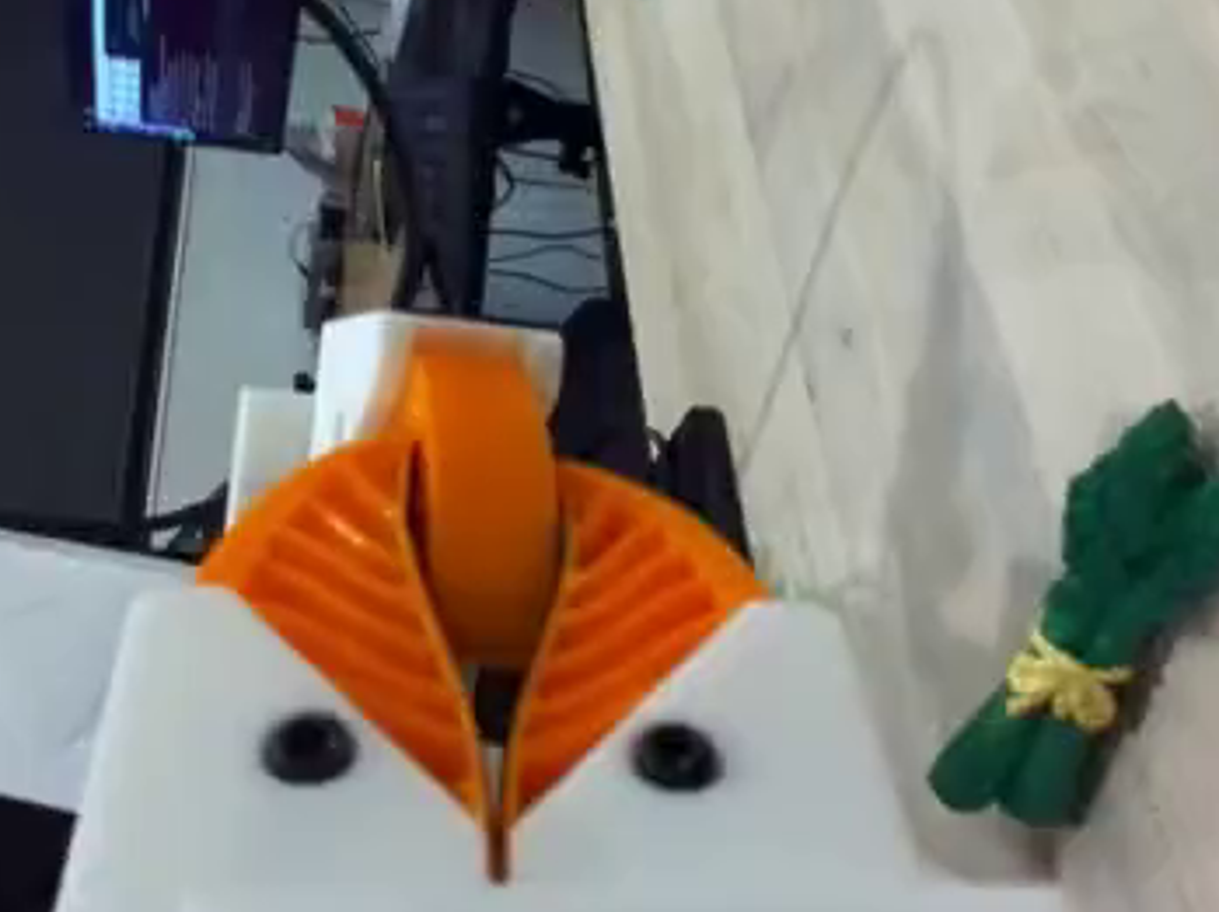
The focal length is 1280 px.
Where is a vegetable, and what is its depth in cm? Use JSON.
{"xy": [1095, 620], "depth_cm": 26.6}
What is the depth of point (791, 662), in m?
0.15
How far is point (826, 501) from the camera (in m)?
0.41
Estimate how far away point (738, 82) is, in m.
0.51
